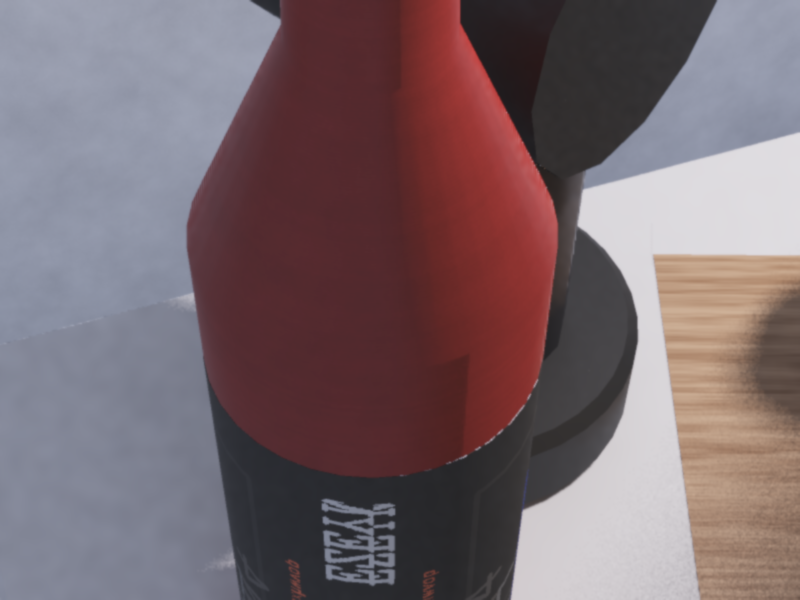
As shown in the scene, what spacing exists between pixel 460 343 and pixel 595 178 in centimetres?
84.9

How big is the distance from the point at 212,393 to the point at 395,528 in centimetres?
5.0

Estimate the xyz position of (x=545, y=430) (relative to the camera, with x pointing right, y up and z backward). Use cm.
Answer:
(4.5, -4.0, -45.6)

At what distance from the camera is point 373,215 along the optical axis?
0.266 m

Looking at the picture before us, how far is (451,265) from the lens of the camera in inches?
10.82

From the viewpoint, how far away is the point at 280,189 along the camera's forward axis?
0.886 ft

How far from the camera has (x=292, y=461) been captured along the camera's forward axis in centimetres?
31.1

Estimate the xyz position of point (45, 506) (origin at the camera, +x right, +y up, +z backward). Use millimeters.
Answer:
(-114, -66, -478)

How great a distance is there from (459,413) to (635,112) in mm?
120

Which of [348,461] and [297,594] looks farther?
[297,594]

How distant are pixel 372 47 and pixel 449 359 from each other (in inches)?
2.56

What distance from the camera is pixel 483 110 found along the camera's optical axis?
0.893 feet

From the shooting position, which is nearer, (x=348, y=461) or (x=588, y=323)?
(x=348, y=461)

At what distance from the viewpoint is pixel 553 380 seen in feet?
1.537

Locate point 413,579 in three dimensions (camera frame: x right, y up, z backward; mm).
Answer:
(3, -64, -344)

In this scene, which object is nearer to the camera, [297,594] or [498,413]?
[498,413]

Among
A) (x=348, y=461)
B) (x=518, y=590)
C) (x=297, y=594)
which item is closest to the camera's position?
(x=348, y=461)

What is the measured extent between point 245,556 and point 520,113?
0.128m

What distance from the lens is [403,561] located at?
33.6 cm

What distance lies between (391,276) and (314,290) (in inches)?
0.58

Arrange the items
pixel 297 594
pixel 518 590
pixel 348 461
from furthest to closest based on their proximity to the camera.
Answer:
pixel 518 590 > pixel 297 594 > pixel 348 461

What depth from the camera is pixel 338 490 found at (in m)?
0.314

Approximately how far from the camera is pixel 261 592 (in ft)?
1.219
